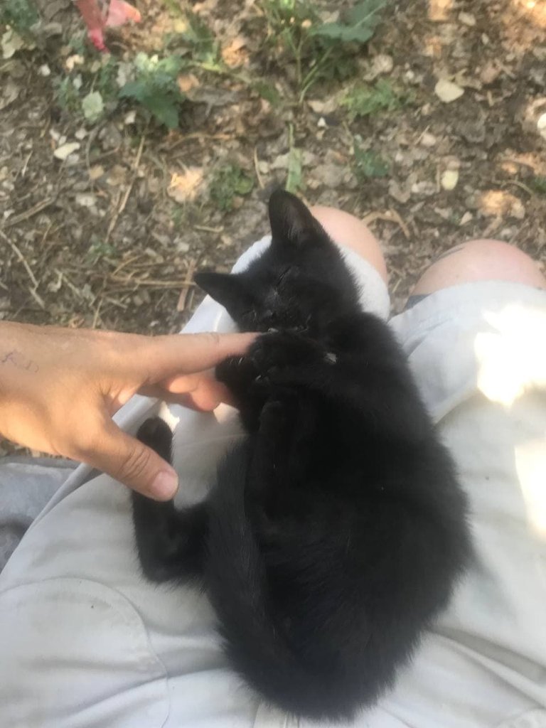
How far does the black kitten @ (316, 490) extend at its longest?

Around 0.290 m

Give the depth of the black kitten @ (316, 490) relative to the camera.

Around 0.540 m

